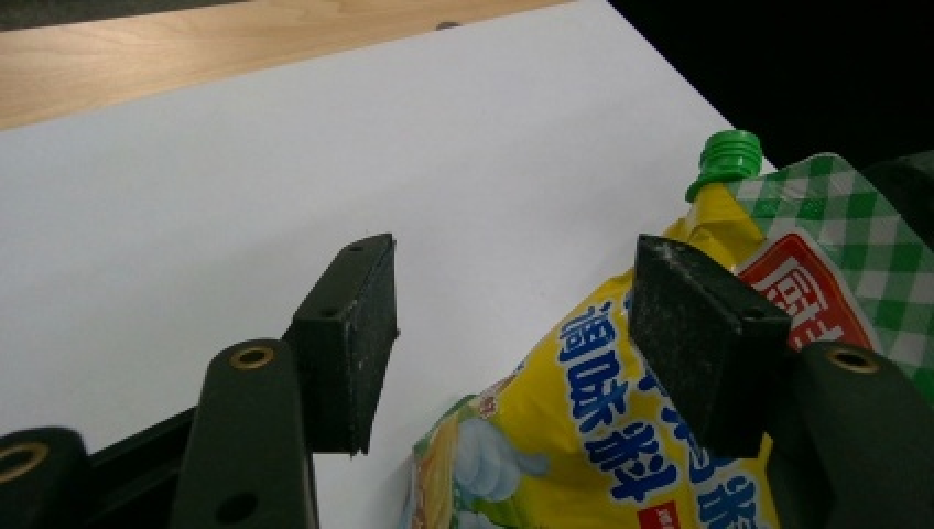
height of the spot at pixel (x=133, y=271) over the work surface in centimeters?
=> Approximately 0.0 cm
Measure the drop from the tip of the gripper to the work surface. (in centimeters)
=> Approximately 15.1 cm
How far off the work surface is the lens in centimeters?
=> Approximately 23.7 cm
